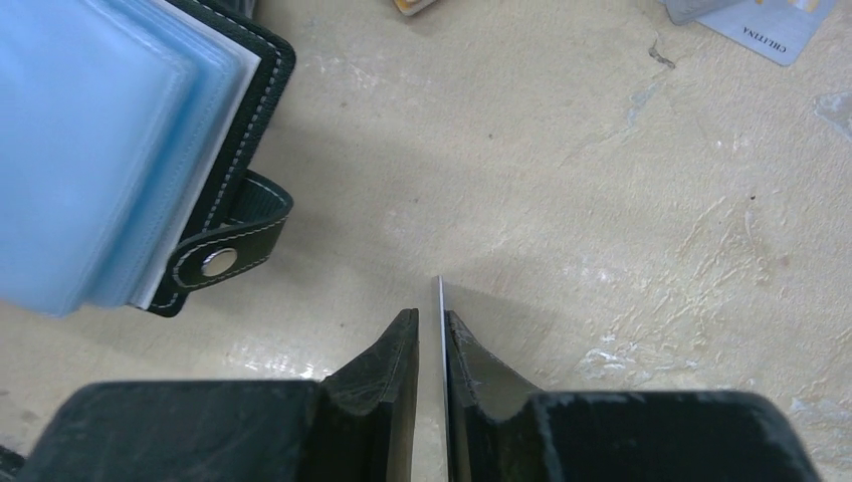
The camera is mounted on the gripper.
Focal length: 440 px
In gripper-forward terms, how far away is the thin light credit card located at (441, 302) from the tips? -> Around 2.4 centimetres.
For this frame, decide whether the end effector is aligned with the holder located at (101, 132) to within 4 centimetres. Answer yes or no. -> No.
How far away along the pointing direction is the holder located at (101, 132) from the gripper fingertips? -> Around 1.0 centimetres.
Is the pointing axis of your fingers within 1 centimetre of the thin light credit card located at (441, 302)? Answer yes or no. -> No.
